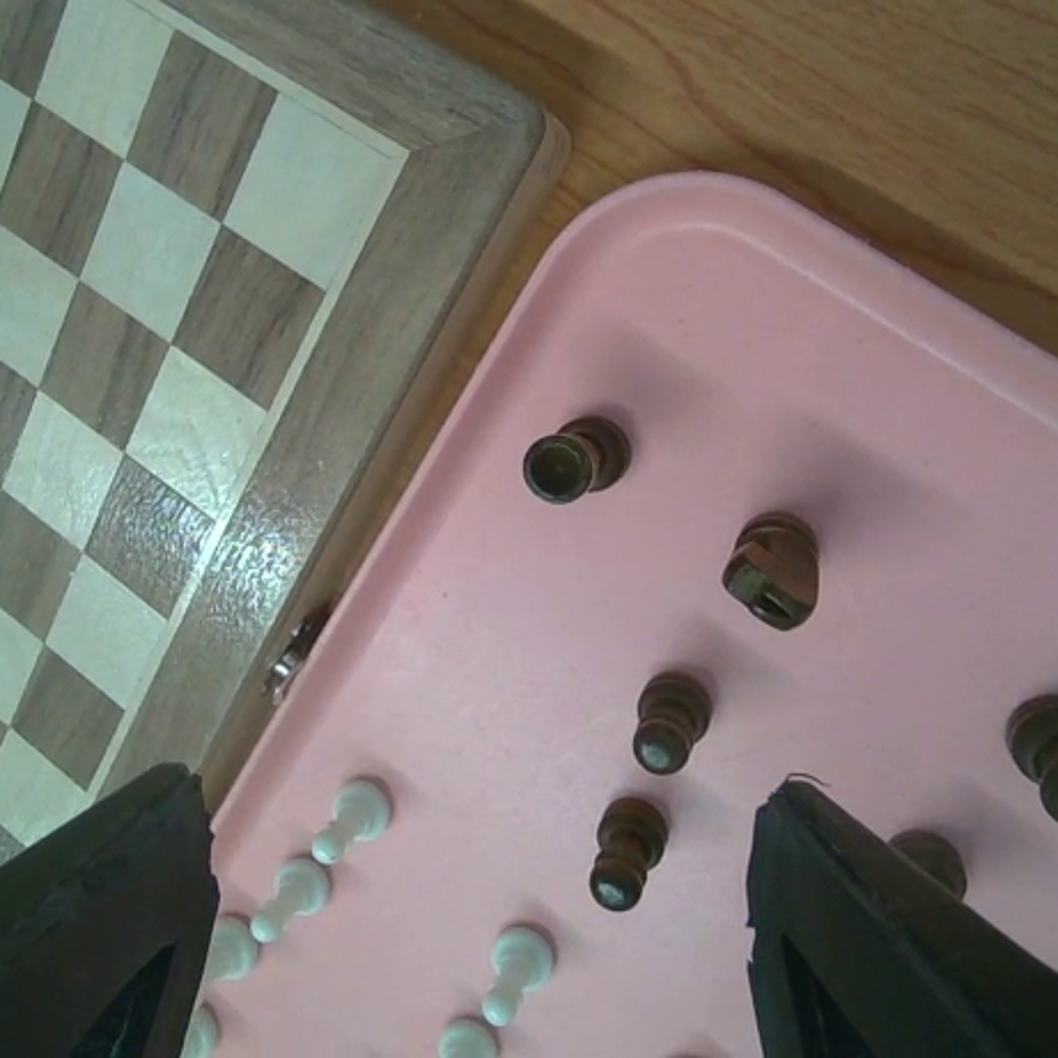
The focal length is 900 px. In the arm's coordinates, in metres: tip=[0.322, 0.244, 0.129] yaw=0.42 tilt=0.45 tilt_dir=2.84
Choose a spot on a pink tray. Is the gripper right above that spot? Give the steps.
Pink tray: at (1010, 519)
Spot straight below the gripper: (664, 581)
Error right in the image: about 0.067 m
Error up in the image: about 0.017 m
Image right, in the arm's axes = (cos(yaw), sin(yaw)) = (cos(0.42), sin(0.42)) = (0.913, 0.408)
Image up, in the arm's axes = (-sin(yaw), cos(yaw)) = (-0.408, 0.913)
Move = error right * image right + error up * image up = 0.067 * (0.913, 0.408) + 0.017 * (-0.408, 0.913) = (0.054, 0.043) m
Goal = tip + move = (0.322, 0.244) + (0.054, 0.043) = (0.376, 0.287) m
Distance to move = sqrt(0.054^2 + 0.043^2) = 0.069 m
Lined up (within 0.02 m)? 0.069 >= 0.02, so no
